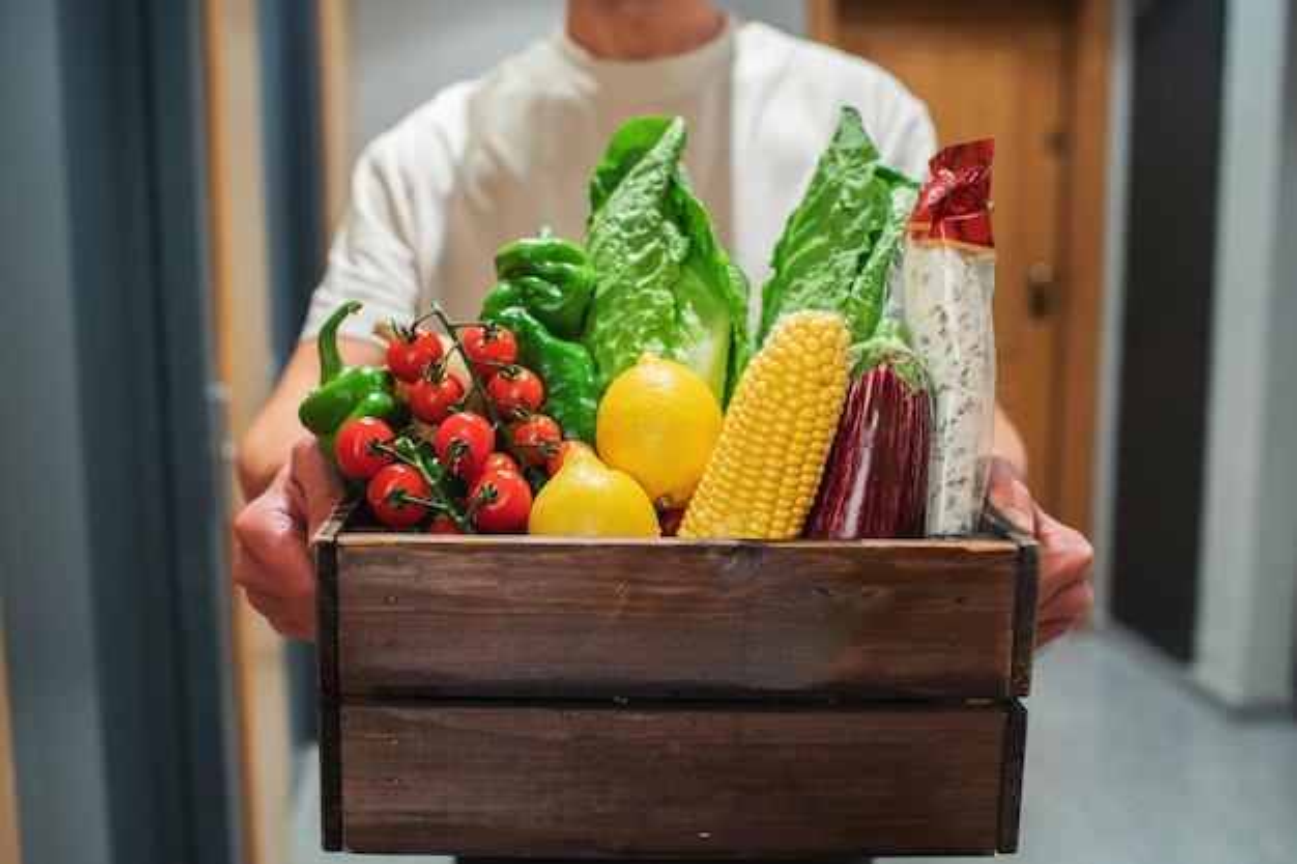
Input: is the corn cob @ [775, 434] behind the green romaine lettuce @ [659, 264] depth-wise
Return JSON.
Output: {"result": false}
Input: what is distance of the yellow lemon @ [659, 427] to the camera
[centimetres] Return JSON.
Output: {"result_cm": 94.6}
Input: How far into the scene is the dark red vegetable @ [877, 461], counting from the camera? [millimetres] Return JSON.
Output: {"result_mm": 908}
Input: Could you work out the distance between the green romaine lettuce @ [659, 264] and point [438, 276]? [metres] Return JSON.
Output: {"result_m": 0.350}
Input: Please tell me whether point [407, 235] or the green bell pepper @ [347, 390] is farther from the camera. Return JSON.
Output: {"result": "point [407, 235]"}
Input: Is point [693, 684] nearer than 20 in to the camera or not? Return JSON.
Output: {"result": false}
